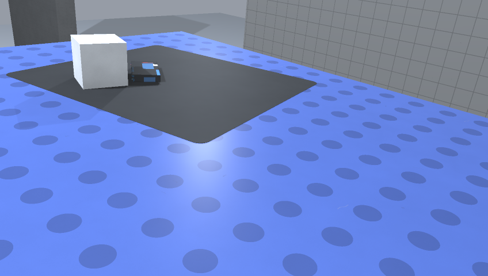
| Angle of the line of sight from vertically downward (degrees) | 66 |
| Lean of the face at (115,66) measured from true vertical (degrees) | 0 |
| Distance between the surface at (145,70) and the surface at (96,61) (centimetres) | 9 |
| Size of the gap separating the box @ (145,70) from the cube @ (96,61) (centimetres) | 1 |
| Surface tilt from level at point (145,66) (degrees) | 0 |
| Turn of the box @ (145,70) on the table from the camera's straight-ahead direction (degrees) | 17 |
